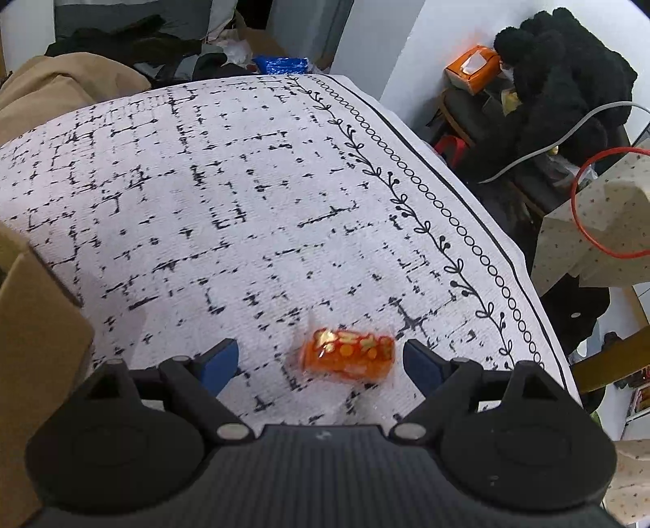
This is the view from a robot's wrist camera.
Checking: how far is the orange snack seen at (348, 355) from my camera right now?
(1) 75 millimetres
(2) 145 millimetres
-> 2
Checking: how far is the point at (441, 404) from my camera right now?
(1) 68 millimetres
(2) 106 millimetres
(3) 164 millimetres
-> 1
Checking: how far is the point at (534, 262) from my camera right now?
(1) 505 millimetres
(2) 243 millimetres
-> 1
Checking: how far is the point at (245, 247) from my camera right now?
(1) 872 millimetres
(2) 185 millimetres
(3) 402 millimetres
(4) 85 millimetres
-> 2
